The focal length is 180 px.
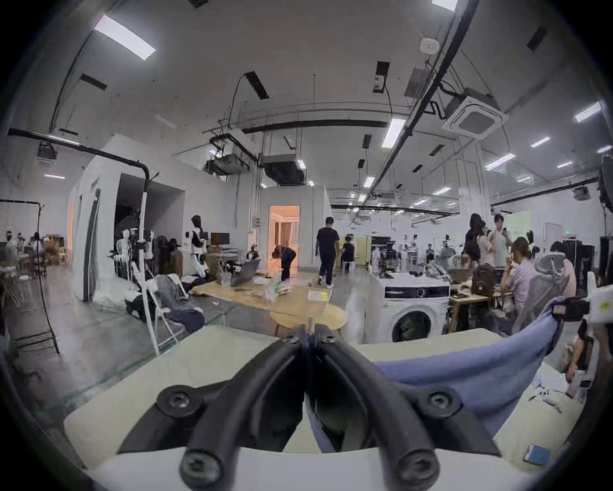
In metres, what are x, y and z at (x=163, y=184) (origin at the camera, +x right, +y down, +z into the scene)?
(-3.317, -1.433, 3.212)

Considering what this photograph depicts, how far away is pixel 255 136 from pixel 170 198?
131.95 inches

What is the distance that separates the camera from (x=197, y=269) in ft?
10.084

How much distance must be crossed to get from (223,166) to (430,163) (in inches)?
332.12

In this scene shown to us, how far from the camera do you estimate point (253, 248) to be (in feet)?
12.249

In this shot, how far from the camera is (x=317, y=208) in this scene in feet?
19.978

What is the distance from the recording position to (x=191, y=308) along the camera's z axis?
4.980ft

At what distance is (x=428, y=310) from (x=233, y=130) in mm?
4231

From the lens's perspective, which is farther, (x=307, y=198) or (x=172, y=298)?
(x=307, y=198)

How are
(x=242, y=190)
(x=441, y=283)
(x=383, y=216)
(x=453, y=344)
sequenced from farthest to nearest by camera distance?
1. (x=383, y=216)
2. (x=242, y=190)
3. (x=441, y=283)
4. (x=453, y=344)

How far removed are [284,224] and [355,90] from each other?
4.774 m

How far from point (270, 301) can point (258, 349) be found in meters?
0.335

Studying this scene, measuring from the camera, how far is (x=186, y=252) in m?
2.996

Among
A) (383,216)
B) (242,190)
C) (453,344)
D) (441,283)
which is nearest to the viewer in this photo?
(453,344)

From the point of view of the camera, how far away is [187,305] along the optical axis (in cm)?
155.5

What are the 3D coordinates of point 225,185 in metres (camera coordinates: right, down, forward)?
(-2.669, -1.991, 5.407)

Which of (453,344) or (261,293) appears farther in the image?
(261,293)

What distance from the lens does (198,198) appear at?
4299 millimetres

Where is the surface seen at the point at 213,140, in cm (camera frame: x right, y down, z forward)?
(-232.5, -264.9, 365.7)

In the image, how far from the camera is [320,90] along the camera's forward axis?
11.921 ft

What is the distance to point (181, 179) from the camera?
367.2 cm

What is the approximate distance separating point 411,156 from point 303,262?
20.962 ft

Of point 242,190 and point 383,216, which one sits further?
point 383,216
